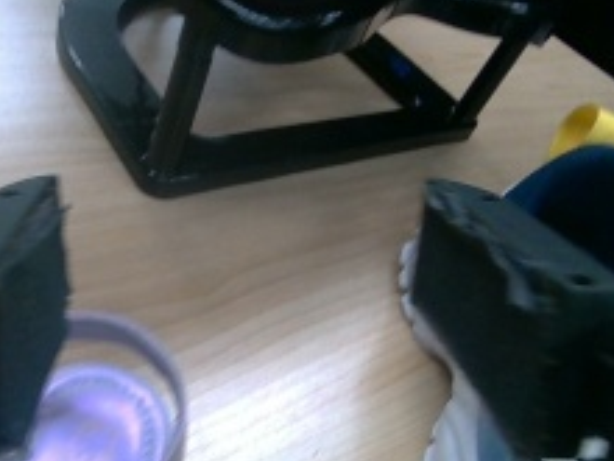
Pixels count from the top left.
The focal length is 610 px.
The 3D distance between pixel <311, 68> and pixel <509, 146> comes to 0.16 meters.
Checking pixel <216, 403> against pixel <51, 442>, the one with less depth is pixel <51, 442>.
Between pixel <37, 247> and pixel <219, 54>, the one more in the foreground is pixel <37, 247>.
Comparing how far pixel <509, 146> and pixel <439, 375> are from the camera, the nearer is pixel <439, 375>.
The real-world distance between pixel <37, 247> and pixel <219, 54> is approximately 0.35 meters.
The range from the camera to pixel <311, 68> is 0.44 meters.
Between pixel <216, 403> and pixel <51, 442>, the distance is 0.07 meters.
